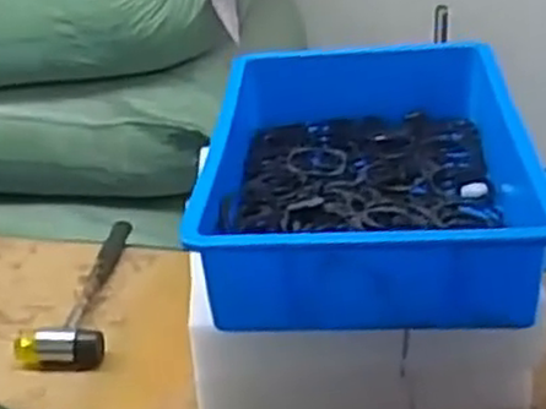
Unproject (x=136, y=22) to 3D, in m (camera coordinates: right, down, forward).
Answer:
(-0.255, -0.341, 1.636)

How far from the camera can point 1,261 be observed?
1050mm

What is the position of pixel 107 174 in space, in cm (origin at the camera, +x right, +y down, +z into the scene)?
(-35.0, -6.3, 184.0)

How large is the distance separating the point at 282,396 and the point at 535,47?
1756mm

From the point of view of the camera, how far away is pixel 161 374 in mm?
846

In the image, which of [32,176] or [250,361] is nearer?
[250,361]

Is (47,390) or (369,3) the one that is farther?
(369,3)

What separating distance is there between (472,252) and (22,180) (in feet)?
4.753

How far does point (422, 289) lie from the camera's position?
2.126 feet

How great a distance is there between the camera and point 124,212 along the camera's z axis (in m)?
1.874

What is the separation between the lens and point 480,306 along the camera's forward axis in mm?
649

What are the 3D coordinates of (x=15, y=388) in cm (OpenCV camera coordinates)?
(-24.8, 17.8, 83.4)

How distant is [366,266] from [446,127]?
13.98 inches

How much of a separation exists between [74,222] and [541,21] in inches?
48.75

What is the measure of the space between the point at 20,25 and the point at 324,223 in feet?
3.641

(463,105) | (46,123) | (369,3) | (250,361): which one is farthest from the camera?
(369,3)

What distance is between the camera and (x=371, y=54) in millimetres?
1002

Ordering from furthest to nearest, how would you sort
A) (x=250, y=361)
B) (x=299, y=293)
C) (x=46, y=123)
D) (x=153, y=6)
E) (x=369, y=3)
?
1. (x=369, y=3)
2. (x=46, y=123)
3. (x=153, y=6)
4. (x=250, y=361)
5. (x=299, y=293)

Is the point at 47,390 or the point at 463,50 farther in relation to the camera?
the point at 463,50

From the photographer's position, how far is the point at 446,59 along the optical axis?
0.985 m

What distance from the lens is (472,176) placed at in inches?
33.64

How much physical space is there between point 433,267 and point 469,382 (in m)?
0.153

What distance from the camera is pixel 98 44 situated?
1683mm
